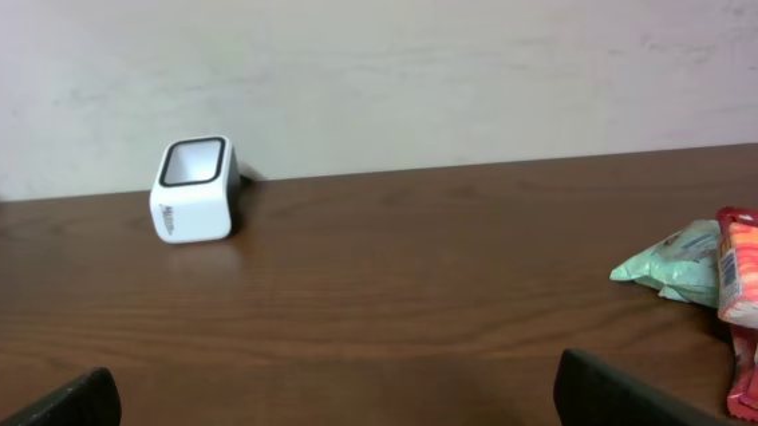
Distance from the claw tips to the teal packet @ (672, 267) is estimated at 14.1 in.
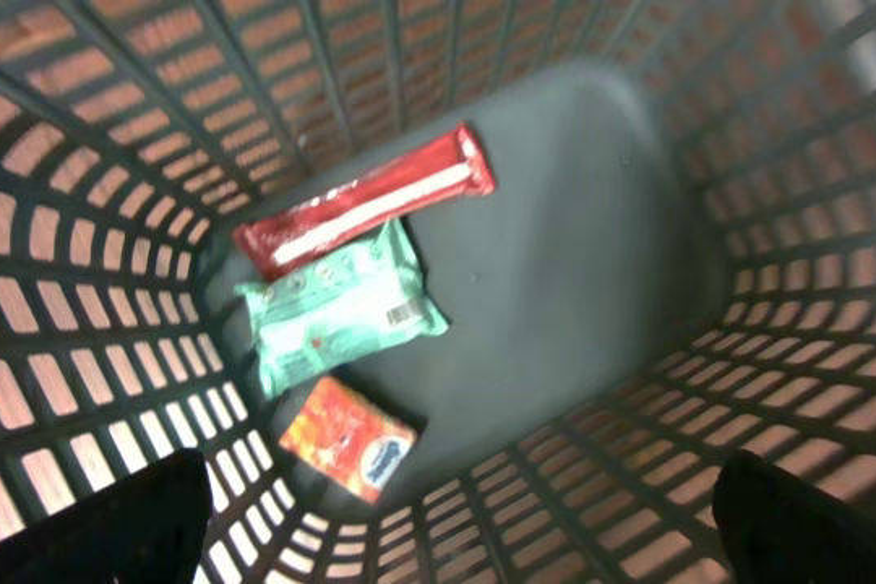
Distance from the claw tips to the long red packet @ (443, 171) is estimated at 11.6 in.
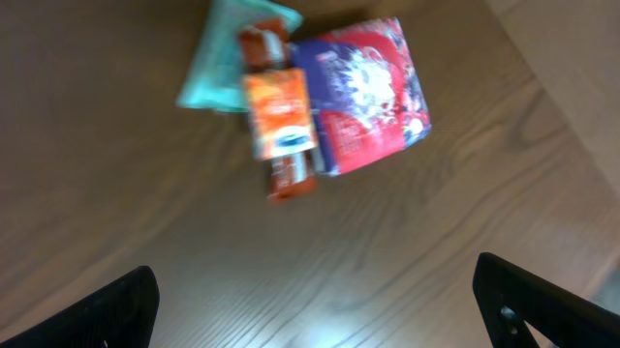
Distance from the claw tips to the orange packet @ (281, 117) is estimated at 8.0 in.
